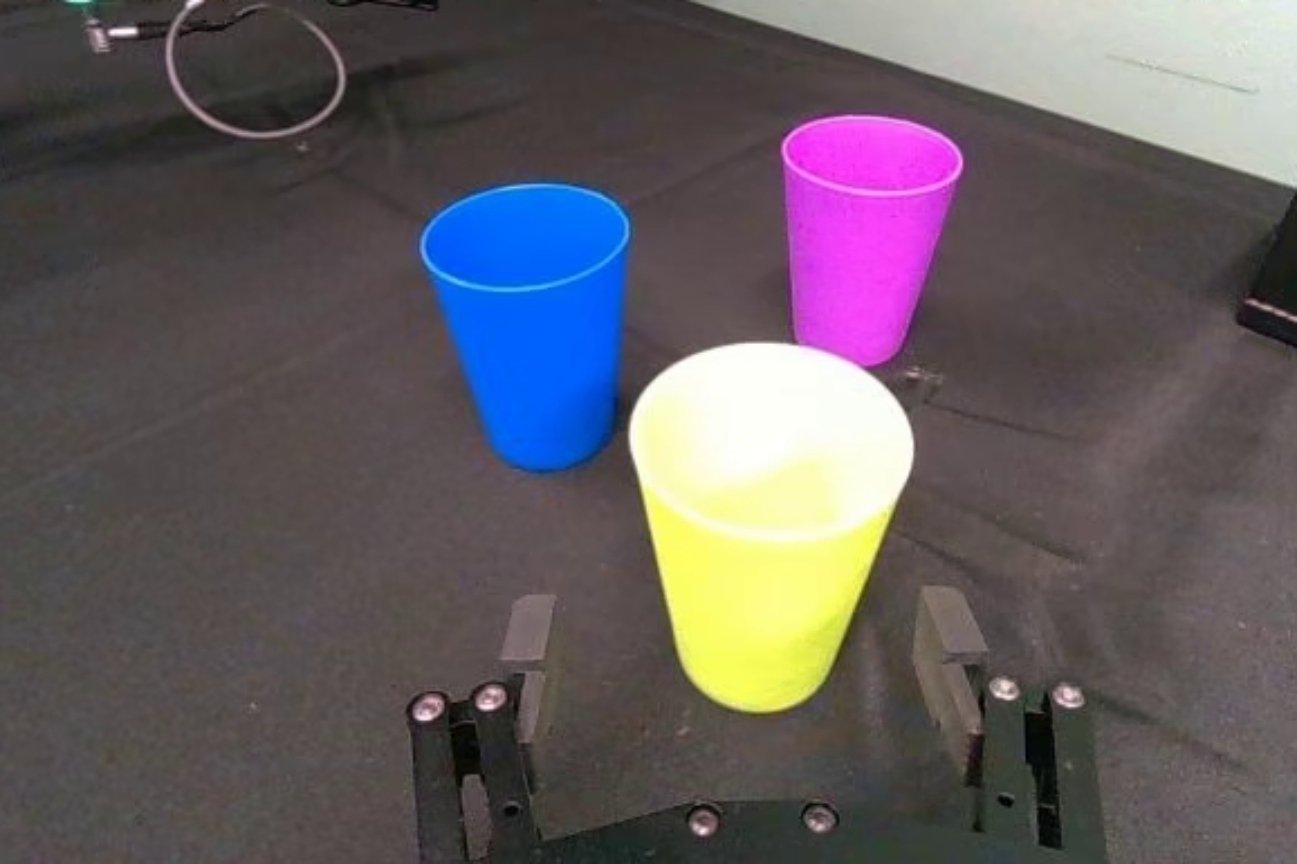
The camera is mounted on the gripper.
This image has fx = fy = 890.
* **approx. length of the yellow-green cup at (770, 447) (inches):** 3.5
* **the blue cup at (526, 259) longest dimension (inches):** 3.8
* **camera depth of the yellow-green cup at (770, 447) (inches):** 9.2
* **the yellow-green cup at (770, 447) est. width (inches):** 2.2
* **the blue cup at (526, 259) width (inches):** 2.1
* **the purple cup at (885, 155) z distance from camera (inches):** 13.6
